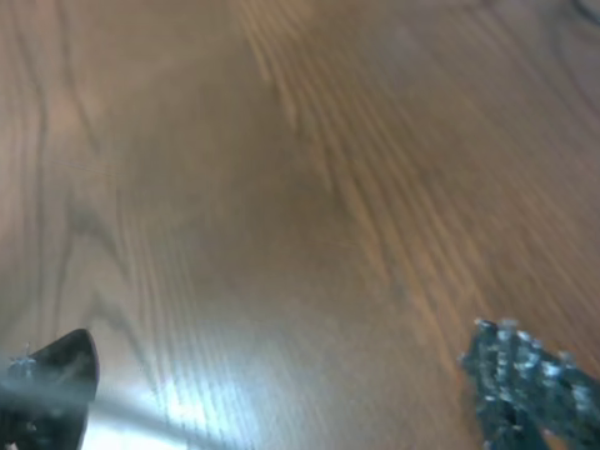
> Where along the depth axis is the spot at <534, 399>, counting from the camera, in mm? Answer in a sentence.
From where the picture was taken, the spot at <534, 399> is about 81 mm away.
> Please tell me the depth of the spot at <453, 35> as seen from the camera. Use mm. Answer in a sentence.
The range from the camera to the spot at <453, 35> is 376 mm.
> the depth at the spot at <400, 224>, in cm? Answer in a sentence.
The distance from the camera to the spot at <400, 224> is 31.0 cm.
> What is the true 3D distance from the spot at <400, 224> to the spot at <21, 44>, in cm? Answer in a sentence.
The spot at <400, 224> and the spot at <21, 44> are 52.7 cm apart.
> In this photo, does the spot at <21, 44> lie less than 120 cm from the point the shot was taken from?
yes
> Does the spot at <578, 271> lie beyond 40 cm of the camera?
no
